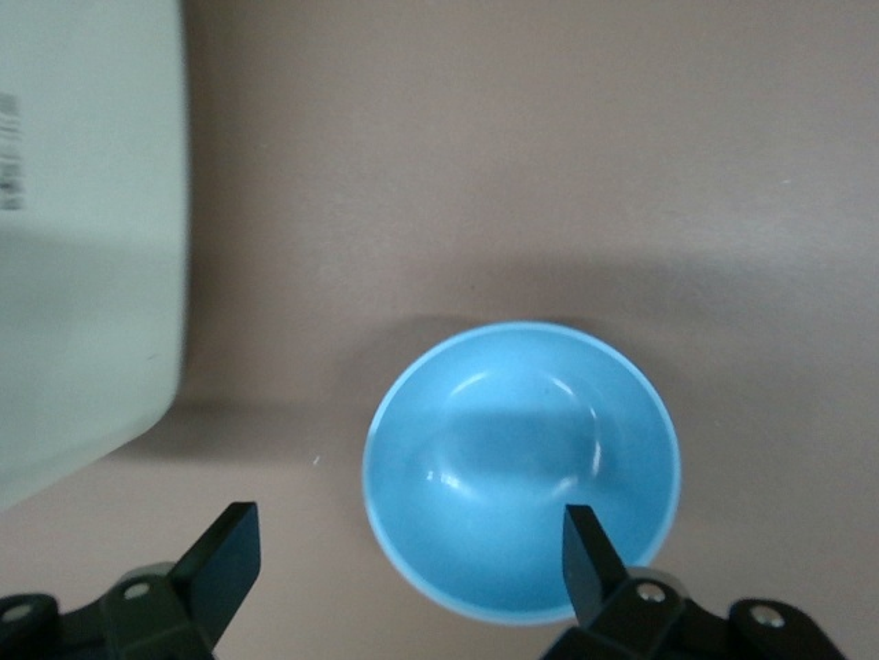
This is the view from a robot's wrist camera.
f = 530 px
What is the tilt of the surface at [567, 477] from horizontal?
approx. 9 deg
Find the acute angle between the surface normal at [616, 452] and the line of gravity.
approx. 51 deg
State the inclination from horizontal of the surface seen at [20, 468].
approx. 90 deg
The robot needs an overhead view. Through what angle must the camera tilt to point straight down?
approx. 8 deg
